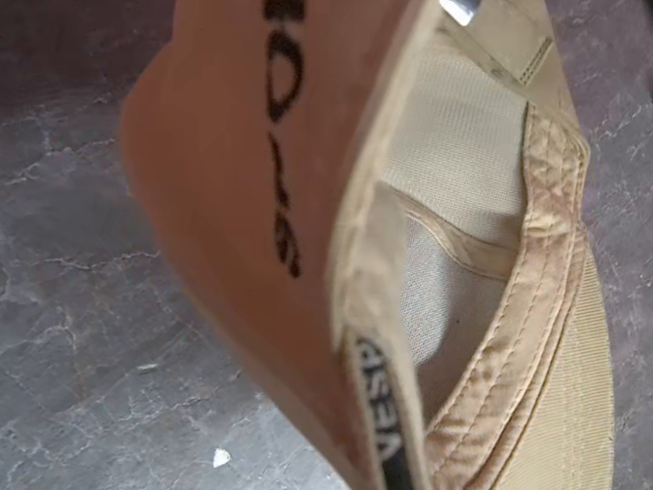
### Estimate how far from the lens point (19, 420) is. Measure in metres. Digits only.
0.261

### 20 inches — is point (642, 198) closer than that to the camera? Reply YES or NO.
YES.

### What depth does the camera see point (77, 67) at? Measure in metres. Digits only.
0.281

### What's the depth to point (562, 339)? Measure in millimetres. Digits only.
189

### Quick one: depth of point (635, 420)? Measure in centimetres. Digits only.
38.9

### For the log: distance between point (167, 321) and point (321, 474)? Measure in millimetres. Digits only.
112

